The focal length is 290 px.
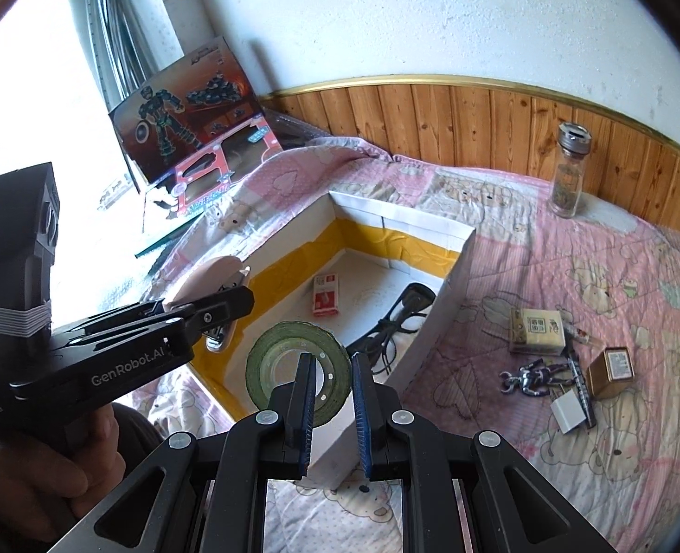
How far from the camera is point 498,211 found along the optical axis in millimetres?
491

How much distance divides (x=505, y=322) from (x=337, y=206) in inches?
11.65

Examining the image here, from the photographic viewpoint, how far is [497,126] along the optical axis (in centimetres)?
49.5

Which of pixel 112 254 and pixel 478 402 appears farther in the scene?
pixel 112 254

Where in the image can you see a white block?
(568, 415)

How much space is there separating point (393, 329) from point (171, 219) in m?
0.636

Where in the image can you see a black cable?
(394, 324)

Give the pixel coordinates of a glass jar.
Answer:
(568,176)

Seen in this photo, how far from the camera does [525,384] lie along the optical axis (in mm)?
264

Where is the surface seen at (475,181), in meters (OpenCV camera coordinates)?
(0.307, -0.216, 0.572)

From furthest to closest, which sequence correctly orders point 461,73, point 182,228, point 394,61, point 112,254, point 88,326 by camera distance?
1. point 112,254
2. point 182,228
3. point 394,61
4. point 461,73
5. point 88,326

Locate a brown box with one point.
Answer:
(610,373)

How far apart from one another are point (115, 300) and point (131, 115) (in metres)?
0.586

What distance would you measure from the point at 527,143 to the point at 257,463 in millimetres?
687

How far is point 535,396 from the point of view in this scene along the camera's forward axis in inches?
10.03

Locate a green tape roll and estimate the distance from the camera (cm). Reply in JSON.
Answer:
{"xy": [295, 330], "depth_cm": 12.2}

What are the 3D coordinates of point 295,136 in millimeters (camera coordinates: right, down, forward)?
(-136, -442, 817)

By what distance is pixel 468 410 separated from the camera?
27.3 cm

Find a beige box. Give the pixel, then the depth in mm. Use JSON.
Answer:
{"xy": [538, 331], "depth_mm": 286}

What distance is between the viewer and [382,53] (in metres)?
0.517

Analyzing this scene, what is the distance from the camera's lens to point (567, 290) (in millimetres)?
337

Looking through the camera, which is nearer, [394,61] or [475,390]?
[475,390]

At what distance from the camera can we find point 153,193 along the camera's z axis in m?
0.740
